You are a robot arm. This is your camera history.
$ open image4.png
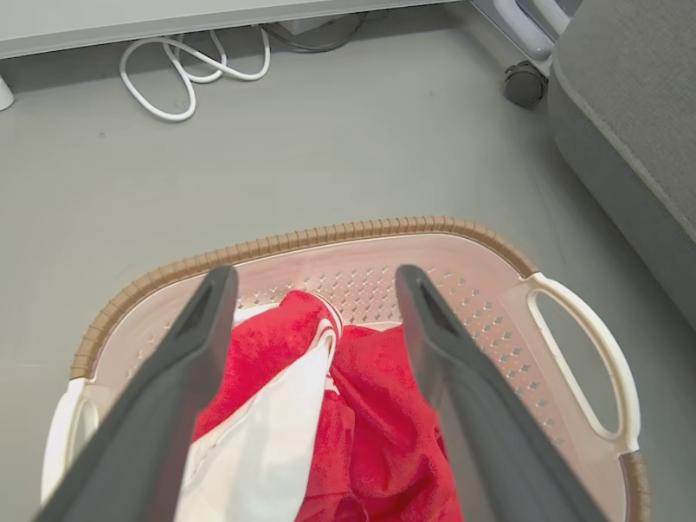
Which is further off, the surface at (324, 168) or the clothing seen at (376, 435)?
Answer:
the surface at (324, 168)
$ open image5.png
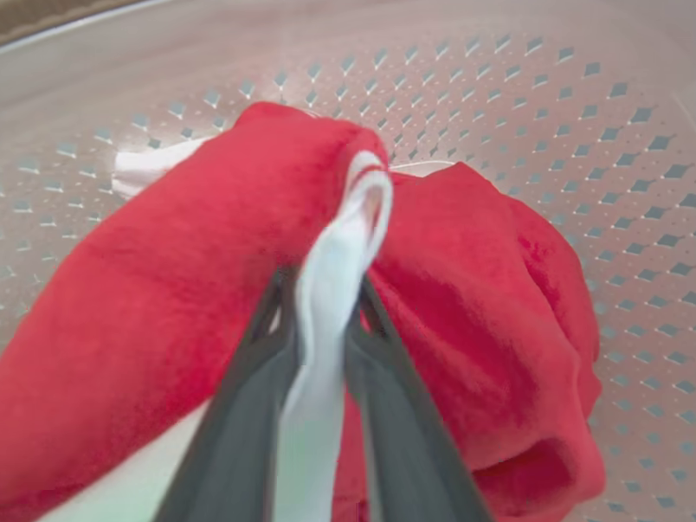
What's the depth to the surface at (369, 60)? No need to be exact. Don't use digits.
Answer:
fifteen centimetres
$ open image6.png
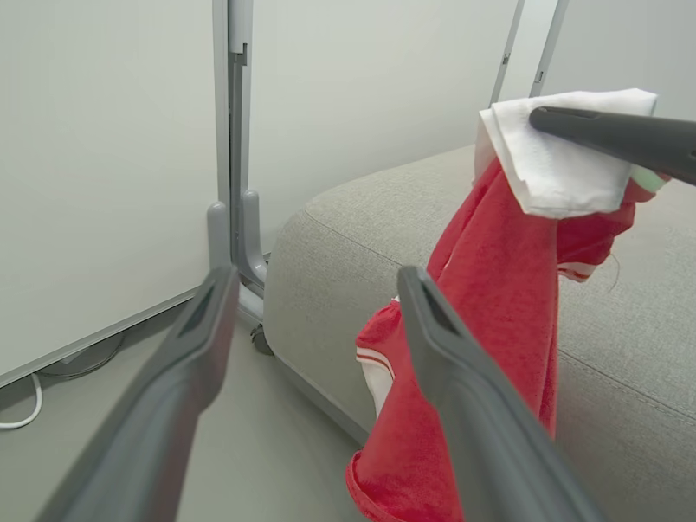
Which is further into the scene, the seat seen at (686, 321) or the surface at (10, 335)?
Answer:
the surface at (10, 335)
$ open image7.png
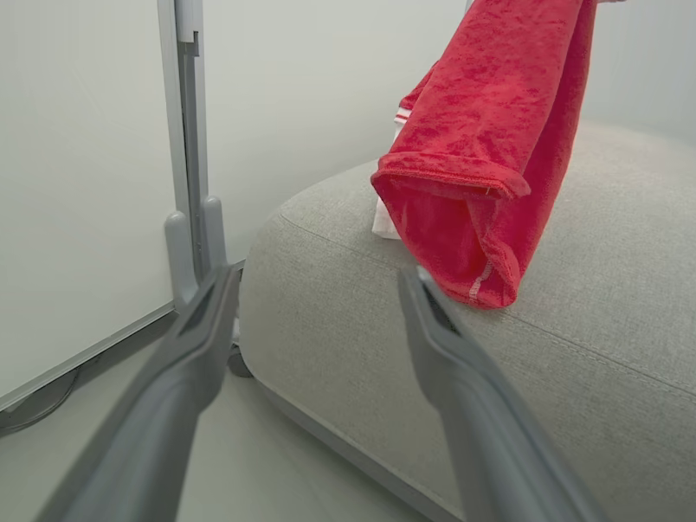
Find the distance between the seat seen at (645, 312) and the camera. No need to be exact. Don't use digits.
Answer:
thirty-three centimetres
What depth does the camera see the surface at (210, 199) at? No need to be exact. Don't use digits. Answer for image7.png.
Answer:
seventy-one centimetres
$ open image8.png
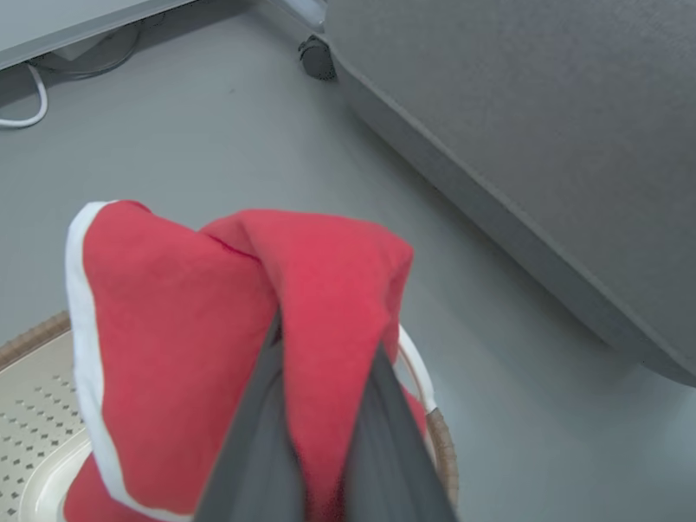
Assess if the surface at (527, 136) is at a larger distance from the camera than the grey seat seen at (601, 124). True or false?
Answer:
true
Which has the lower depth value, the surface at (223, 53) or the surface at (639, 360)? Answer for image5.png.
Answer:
the surface at (223, 53)
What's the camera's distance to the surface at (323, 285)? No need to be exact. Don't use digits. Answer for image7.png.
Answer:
forty-three centimetres
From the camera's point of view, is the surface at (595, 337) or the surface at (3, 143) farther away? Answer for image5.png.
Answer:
the surface at (595, 337)
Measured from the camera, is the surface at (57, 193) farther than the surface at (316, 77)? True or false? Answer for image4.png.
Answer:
false
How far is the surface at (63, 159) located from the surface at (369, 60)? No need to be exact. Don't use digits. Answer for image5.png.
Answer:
eleven centimetres
